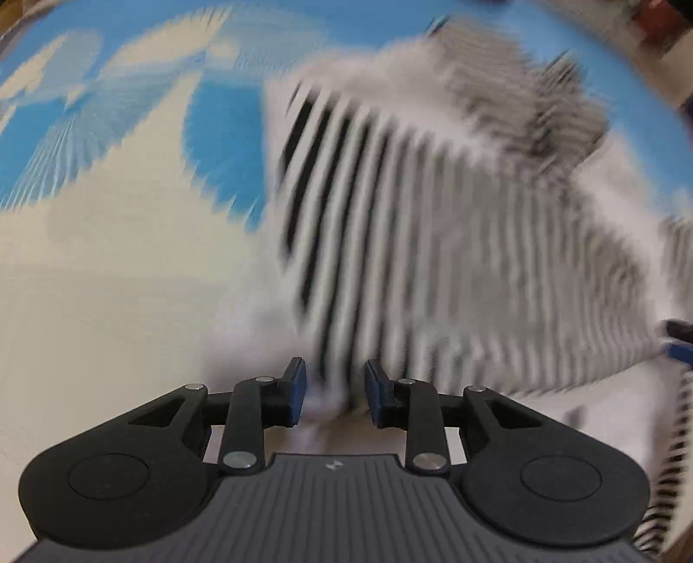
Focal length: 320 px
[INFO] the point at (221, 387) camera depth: 17 centimeters
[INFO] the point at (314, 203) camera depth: 20 centimeters
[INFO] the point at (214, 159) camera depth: 20 centimeters
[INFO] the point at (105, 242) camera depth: 18 centimeters
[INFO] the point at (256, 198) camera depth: 20 centimeters
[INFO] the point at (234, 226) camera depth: 19 centimeters
